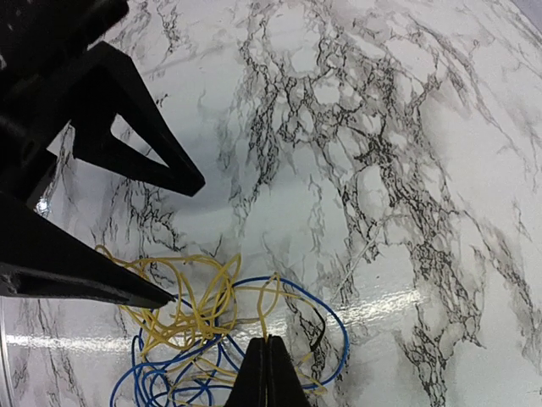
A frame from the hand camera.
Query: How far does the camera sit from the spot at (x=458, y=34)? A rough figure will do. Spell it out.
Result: twenty-three centimetres
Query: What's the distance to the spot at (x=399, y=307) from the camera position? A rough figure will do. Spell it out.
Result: seventeen centimetres
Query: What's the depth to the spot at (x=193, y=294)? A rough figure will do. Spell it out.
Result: nineteen centimetres
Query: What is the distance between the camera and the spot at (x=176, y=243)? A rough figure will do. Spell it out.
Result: twenty centimetres
